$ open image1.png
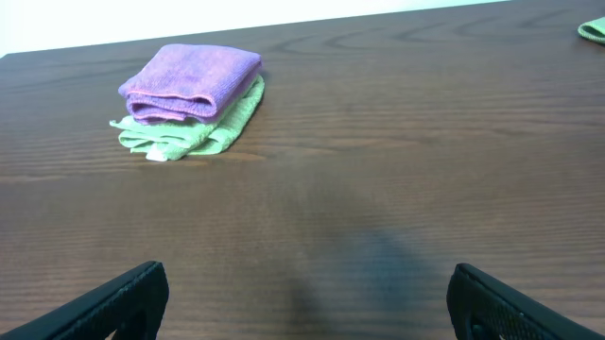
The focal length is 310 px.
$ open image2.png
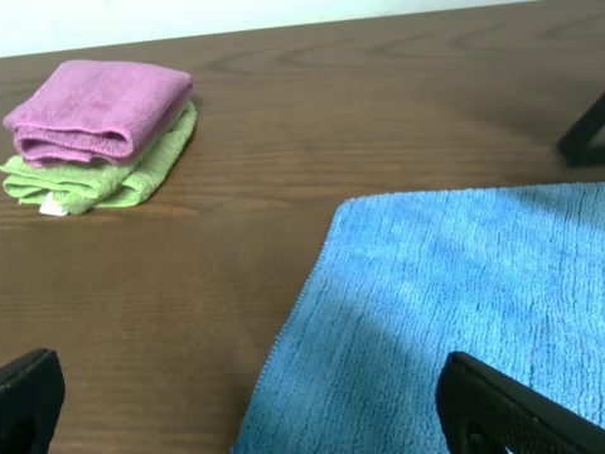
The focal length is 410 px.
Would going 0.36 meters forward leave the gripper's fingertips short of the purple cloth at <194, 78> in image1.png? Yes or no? No.
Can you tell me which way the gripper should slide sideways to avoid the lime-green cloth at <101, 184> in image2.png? Right.
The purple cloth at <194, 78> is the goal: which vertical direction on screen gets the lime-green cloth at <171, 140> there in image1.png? Up.
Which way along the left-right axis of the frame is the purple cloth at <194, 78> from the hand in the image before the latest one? Left.
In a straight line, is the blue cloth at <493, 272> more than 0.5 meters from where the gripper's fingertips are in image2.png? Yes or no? No.
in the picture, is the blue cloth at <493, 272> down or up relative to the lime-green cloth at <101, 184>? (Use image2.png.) Down.
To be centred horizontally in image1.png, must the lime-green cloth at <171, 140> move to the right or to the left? Right.
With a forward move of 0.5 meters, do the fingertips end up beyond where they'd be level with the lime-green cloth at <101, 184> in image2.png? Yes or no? Yes.
